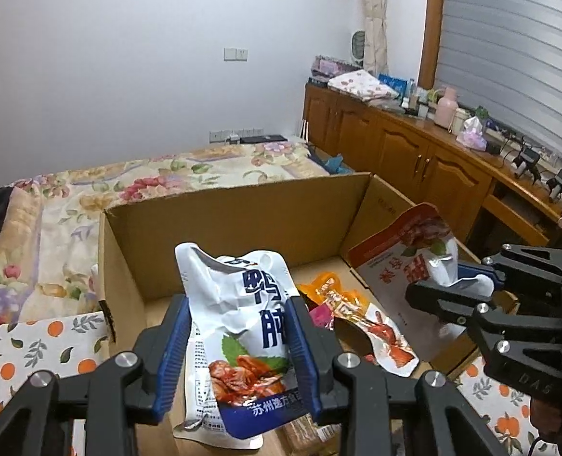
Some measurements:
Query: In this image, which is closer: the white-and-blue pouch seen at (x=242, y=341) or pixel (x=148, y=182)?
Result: The white-and-blue pouch seen at (x=242, y=341) is nearer.
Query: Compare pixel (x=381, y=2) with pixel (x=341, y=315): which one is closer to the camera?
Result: Pixel (x=341, y=315) is closer.
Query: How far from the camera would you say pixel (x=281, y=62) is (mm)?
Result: About 1904 mm.
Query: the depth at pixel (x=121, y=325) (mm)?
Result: 172 mm from the camera.
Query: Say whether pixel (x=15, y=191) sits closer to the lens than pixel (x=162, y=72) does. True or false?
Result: true
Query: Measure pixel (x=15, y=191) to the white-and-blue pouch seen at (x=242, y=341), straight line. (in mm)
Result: Roughly 1059 mm.
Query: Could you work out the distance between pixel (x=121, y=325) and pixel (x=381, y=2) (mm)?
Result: I'd say 2264 mm.
